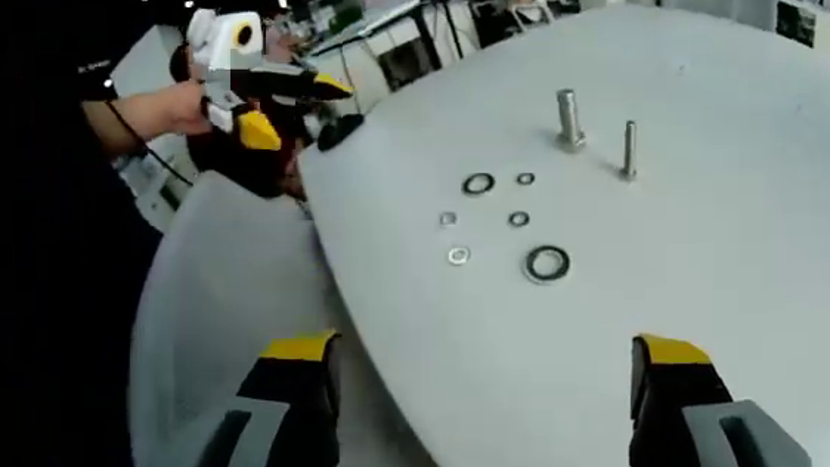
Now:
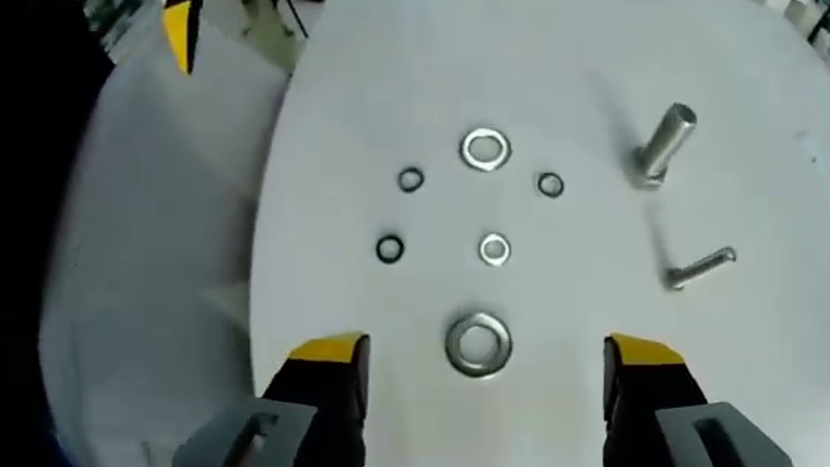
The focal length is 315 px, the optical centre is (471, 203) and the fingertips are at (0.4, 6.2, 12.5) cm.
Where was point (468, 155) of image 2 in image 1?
[472, 191]
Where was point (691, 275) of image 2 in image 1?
[629, 161]
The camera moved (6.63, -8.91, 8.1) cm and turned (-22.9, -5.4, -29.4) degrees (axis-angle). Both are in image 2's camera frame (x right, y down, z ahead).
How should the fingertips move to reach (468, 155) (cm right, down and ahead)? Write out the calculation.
Match in image 1: (472, 191)
Lens distortion: small
Without the rotation = (472, 191) rotated by (22.9, 5.4, 29.4) degrees = (543, 72)
Disparity in y = 72 - 155 = -83 px
Pixels from centre = 72 - 203 = -131 px
Depth = (focal length * move down - pixels from centre * move ahead) / disparity = (315 * (-8.91) - (-131) * 8.1) / (-83) = (-2806.65 - (-1061.1)) / (-83) = -1745.55 / (-83) = 21.0 cm
Right of the camera = (x - centre x) * depth / focal length = (468 - 471) * 21.0 / 315 = -0.2 cm
Down from the camera = (y - centre y) * depth / focal length = (155 - 203) * 21.0 / 315 = -3.2 cm
From the fingertips = (right, down, depth) - fingertips = (-0.2, -3.2, 21.0) - (0.4, 6.2, 12.5) = (-0.6, -9.4, 8.5) cm
Between the fingers? no
